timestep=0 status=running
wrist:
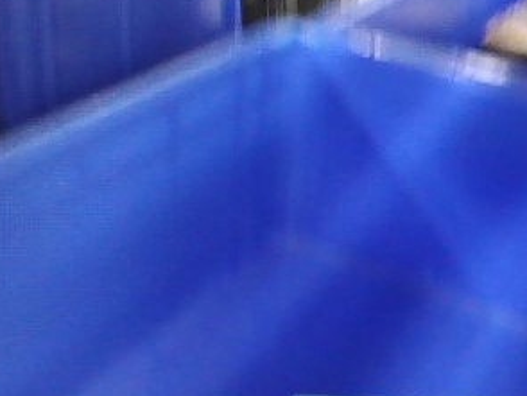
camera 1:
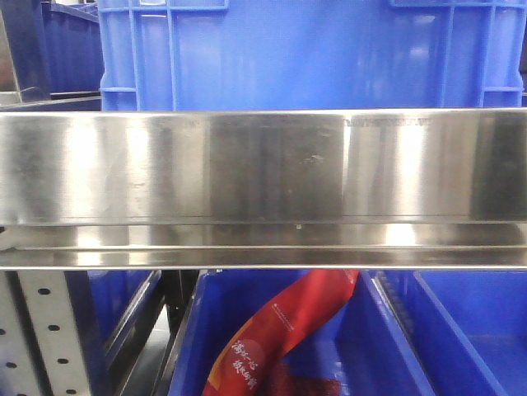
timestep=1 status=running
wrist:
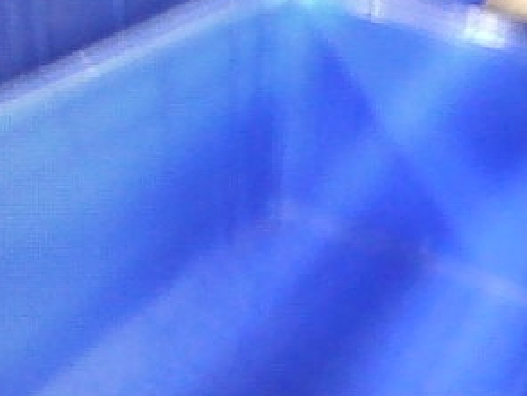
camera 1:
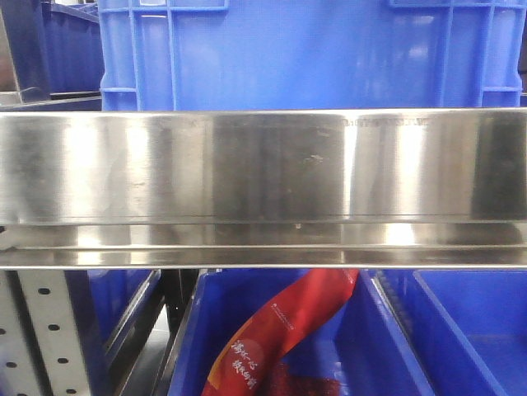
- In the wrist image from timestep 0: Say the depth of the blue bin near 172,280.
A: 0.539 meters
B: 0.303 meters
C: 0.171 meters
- A: 0.539 meters
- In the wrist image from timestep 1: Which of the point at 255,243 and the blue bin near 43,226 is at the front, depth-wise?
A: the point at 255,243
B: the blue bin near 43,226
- B: the blue bin near 43,226
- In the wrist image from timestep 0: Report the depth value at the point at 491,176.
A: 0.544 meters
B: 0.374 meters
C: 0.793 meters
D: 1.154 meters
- A: 0.544 meters
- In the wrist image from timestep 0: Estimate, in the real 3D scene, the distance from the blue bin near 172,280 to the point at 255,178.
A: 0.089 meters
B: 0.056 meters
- A: 0.089 meters
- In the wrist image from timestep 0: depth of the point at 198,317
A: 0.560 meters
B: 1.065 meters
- A: 0.560 meters
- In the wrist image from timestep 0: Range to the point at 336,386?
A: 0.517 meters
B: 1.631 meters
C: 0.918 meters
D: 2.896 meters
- A: 0.517 meters
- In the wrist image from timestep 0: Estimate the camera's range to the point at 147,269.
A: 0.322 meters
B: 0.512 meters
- B: 0.512 meters
